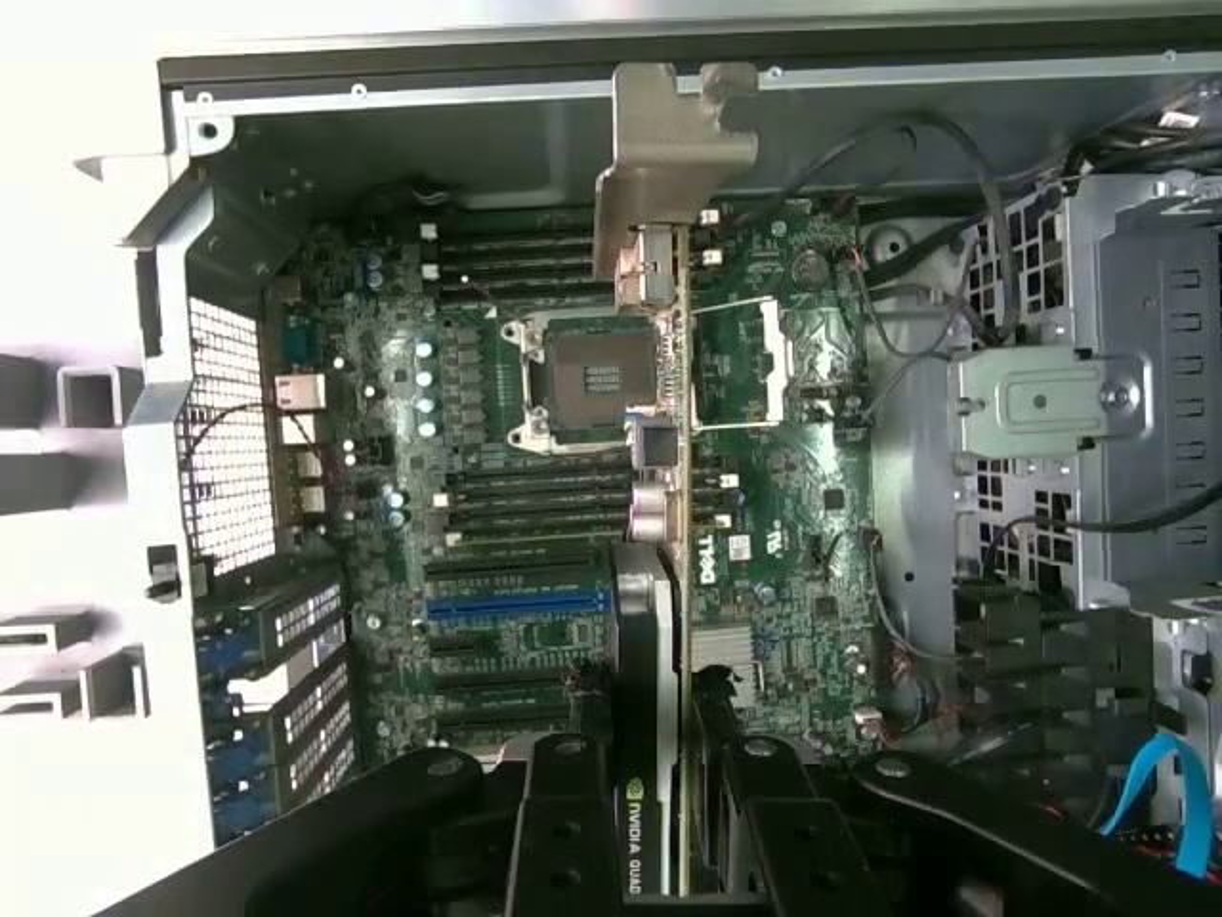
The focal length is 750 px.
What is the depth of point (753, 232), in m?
0.402
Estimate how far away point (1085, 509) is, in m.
0.337
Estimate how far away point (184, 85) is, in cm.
24.2
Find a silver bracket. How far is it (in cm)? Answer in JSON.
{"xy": [1033, 402], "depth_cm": 33.2}
